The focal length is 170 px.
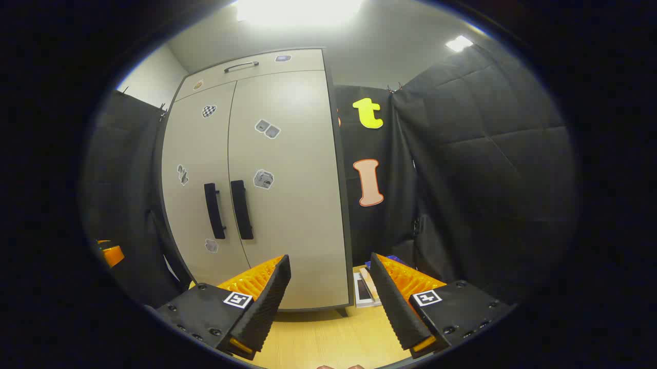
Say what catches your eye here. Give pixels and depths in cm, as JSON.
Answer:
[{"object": "door stickers", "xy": [263, 179], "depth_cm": 33.7}]

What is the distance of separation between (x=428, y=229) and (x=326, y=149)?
89.7 centimetres

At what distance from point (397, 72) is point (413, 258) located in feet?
5.234

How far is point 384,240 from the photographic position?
101.0 cm

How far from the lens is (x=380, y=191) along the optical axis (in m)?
0.994

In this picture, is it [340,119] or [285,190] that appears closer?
[285,190]

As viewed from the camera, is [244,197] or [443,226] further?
[443,226]

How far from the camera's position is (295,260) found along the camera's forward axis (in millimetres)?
359

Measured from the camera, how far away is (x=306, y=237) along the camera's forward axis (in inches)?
14.12

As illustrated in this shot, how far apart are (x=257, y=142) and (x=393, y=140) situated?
940 millimetres

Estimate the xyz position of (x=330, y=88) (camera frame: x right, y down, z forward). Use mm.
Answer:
(2, -285, 346)

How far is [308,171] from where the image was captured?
0.350 metres

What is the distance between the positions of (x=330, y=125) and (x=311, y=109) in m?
0.065

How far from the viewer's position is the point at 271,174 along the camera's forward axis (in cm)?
33.9

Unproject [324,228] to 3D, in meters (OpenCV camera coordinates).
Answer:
(-0.012, 0.105, 0.363)

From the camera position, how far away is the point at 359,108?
98.2 centimetres

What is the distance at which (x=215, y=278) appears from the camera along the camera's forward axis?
32.4 centimetres

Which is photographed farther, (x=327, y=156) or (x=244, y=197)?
(x=327, y=156)
